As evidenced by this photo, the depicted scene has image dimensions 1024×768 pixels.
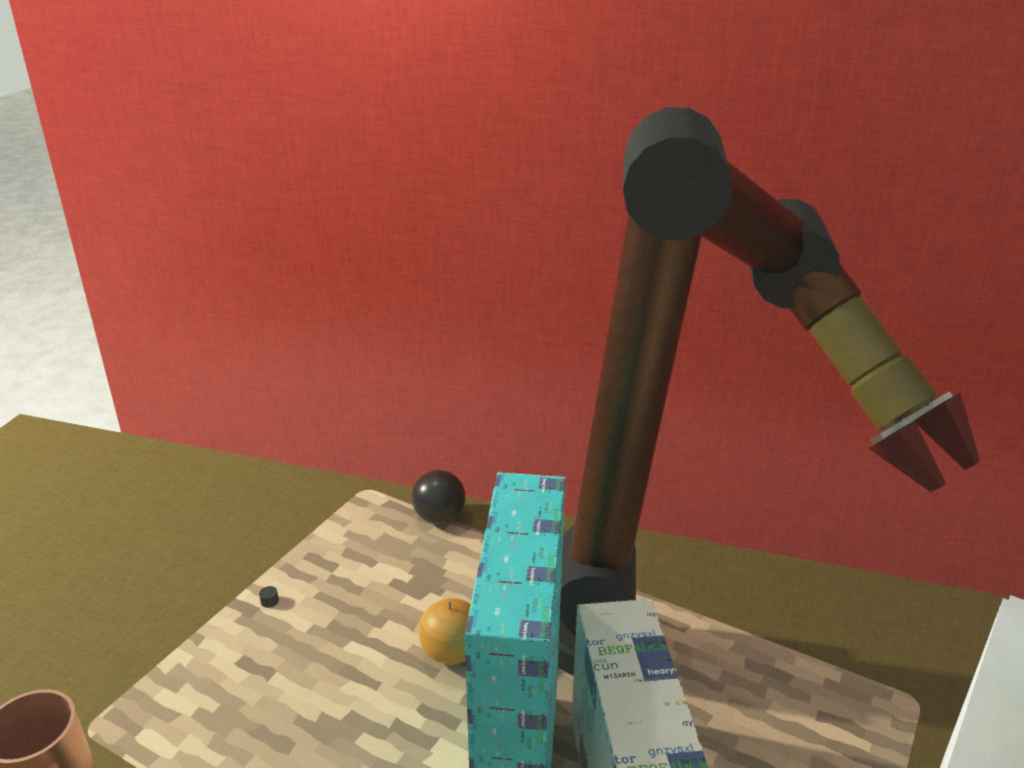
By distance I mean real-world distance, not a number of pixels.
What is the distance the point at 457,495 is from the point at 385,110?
0.494 m

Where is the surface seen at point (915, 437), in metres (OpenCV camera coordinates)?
(0.351, 0.047, 0.801)

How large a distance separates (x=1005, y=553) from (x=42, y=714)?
45.44 inches

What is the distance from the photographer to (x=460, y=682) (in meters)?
0.930

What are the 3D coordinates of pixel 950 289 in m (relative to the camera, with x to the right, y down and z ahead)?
(0.514, -0.111, 1.081)

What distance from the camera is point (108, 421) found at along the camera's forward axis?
2613 millimetres

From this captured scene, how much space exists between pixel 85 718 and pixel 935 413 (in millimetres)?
851

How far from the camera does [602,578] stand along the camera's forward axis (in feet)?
2.855

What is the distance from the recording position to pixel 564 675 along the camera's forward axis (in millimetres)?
938

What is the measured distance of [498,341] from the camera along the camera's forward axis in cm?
129.4

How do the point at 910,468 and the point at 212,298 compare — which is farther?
the point at 212,298

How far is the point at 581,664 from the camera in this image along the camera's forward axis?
80.9cm

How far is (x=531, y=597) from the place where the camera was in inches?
25.59

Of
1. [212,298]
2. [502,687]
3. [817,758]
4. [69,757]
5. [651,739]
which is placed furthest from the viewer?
[212,298]

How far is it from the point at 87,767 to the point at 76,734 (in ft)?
0.135

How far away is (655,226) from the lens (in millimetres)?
687

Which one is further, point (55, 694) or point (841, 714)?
point (841, 714)
